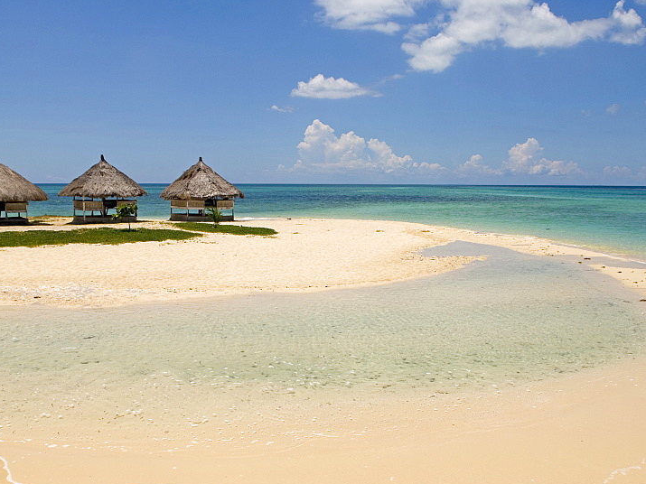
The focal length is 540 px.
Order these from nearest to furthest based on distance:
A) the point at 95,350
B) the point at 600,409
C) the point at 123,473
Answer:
the point at 123,473
the point at 600,409
the point at 95,350

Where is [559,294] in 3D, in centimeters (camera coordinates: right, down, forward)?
(496, 113, 1159)

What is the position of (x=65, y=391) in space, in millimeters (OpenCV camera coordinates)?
(-2702, 1570, 5402)

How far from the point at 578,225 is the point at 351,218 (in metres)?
14.6

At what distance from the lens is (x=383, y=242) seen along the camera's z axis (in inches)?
834

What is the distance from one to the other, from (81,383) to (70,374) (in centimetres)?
37

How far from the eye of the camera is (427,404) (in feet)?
17.8

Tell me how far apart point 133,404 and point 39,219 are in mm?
29538

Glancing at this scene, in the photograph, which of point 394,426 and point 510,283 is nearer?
point 394,426

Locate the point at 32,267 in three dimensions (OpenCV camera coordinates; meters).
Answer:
(-7.14, 0.63, 12.70)

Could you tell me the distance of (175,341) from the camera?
732 cm

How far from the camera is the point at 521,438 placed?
4.80 meters

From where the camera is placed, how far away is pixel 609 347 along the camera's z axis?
7.72m

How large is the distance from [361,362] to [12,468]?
404 cm

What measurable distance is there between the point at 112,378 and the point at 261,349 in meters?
2.00

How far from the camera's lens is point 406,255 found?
694 inches

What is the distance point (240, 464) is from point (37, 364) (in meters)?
3.50

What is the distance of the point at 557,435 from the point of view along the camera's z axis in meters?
4.87

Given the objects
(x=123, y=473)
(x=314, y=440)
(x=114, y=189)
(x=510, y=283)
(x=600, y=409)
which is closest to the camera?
(x=123, y=473)

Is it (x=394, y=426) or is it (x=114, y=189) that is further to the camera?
(x=114, y=189)

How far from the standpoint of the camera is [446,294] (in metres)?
11.3

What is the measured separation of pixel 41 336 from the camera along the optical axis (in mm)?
7398

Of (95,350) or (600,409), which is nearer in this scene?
(600,409)
